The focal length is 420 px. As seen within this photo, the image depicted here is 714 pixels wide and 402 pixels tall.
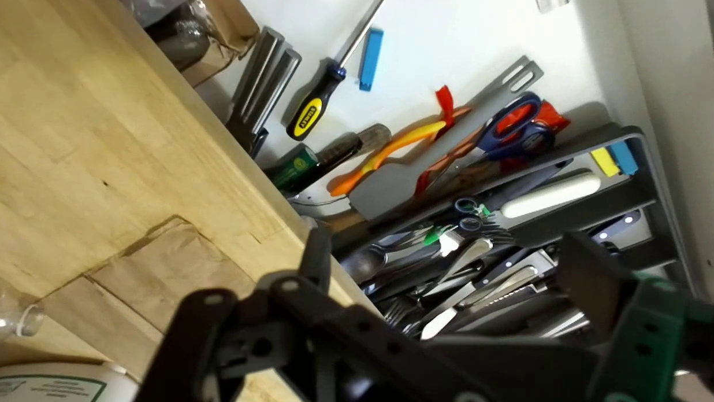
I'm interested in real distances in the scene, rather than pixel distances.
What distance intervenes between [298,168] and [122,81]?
23.8 cm

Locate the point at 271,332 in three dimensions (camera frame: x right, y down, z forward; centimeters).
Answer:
(-2.3, 3.5, 11.3)

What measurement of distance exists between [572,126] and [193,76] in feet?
1.296

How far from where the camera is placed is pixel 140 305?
38.9cm

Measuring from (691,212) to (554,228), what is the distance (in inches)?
5.21

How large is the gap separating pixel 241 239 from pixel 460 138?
0.256m

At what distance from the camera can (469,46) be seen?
423 mm

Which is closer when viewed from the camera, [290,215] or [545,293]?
[290,215]

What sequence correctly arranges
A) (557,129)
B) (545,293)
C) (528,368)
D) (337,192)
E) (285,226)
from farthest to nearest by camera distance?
(545,293) → (337,192) → (557,129) → (285,226) → (528,368)

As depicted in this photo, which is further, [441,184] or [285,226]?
[441,184]

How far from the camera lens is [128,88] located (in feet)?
0.921

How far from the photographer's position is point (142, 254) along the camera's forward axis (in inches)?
13.97

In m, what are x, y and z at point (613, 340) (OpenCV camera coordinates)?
(0.053, 0.029, 0.087)

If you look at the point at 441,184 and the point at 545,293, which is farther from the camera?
the point at 545,293

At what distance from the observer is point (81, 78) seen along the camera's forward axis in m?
0.280

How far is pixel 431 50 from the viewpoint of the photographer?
42.9cm

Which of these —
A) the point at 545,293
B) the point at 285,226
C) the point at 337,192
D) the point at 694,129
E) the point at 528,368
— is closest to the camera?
the point at 528,368

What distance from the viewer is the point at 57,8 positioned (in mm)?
258

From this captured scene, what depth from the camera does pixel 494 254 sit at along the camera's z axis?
0.546 meters

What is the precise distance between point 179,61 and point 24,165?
16.3 cm

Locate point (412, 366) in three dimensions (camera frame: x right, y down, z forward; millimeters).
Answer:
(10, 31, 78)

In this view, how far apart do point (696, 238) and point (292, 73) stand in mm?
469

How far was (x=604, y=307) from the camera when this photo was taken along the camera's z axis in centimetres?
12.8
